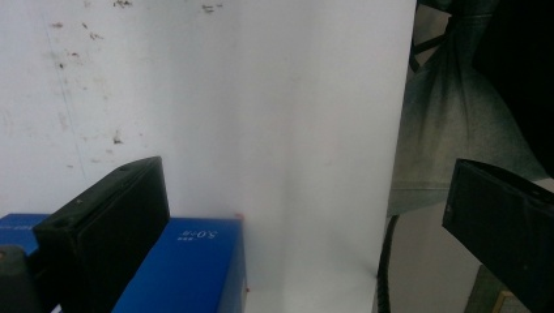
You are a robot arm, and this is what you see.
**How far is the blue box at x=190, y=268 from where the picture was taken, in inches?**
Looks like 8.7 in.

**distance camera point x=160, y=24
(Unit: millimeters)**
Depth: 228 mm.

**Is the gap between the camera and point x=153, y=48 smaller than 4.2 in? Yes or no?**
No

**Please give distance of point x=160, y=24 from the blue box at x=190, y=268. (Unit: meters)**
I get 0.196 m.

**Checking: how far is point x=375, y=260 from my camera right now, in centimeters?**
29.8 cm.

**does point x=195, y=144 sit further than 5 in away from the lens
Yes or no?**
Yes

